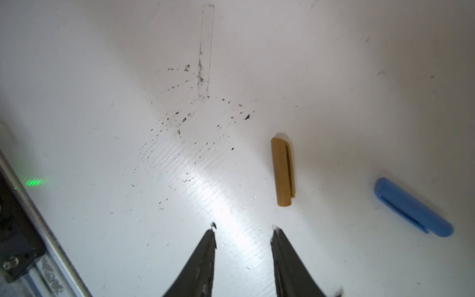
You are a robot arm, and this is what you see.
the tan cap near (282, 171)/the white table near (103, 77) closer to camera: The tan cap.
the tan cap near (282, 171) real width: 18 mm.
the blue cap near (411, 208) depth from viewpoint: 132 mm.
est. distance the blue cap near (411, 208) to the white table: 323 mm.
